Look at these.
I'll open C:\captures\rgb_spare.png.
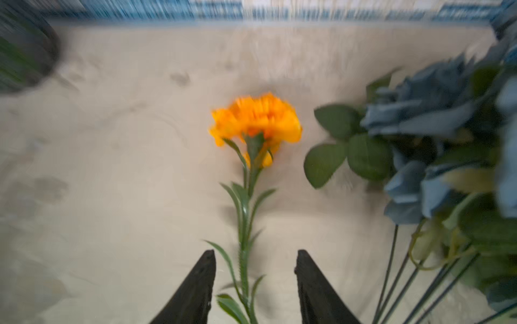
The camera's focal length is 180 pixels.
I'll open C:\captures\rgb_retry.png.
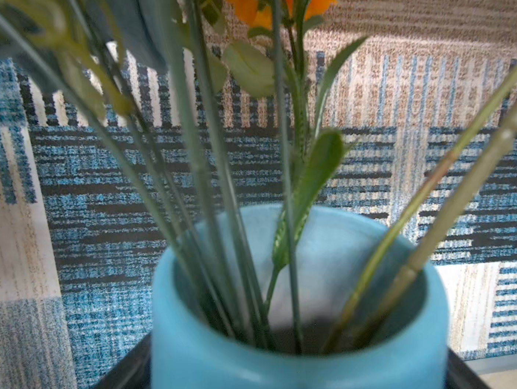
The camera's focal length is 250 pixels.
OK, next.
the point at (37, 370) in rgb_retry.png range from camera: 28 cm
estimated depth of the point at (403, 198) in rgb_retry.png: 24 cm
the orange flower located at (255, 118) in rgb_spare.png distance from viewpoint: 13 cm
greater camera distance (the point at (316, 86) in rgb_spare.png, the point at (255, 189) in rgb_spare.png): the point at (316, 86) in rgb_spare.png
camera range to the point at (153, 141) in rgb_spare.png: 19 cm
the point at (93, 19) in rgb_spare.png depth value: 25 cm
